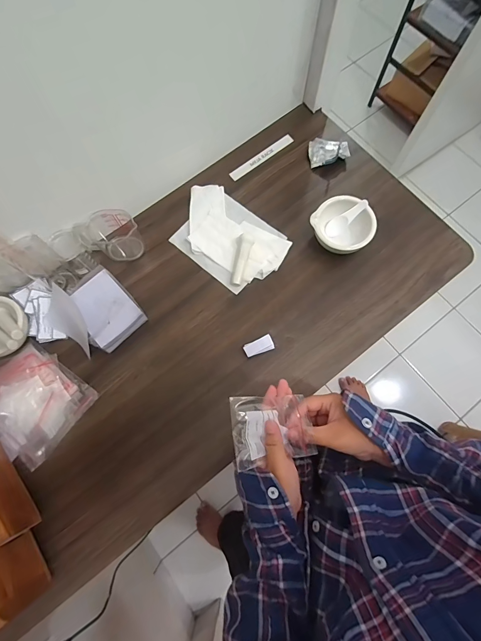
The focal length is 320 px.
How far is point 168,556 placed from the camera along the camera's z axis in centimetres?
111.8

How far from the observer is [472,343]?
1.343 m

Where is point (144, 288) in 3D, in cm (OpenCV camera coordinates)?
(-17.0, -5.6, 57.3)

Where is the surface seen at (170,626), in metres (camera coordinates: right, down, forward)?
(-0.194, 0.850, 0.900)

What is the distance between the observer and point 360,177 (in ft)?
1.984

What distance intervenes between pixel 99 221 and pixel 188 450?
1.348ft

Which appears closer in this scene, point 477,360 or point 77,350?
point 77,350

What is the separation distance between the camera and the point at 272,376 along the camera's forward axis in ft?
1.708

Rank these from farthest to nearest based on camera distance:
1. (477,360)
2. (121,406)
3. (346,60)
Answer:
1. (346,60)
2. (477,360)
3. (121,406)

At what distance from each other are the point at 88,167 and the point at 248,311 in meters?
0.348

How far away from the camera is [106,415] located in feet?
1.663

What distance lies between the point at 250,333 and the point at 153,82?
42.1cm

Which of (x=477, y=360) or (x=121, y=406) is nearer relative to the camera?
(x=121, y=406)

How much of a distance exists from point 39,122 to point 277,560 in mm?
625

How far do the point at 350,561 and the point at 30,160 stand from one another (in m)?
0.642

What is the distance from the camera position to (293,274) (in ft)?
1.855

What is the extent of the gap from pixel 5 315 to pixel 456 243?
29.86 inches

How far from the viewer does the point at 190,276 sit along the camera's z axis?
22.72 inches

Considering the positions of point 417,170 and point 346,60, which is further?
point 346,60

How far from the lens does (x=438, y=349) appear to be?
58.65 inches

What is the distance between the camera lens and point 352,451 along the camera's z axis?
343mm

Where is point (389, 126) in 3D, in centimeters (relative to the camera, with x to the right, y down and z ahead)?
(71.9, -93.8, 156.4)

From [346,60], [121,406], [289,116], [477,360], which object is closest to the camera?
[121,406]
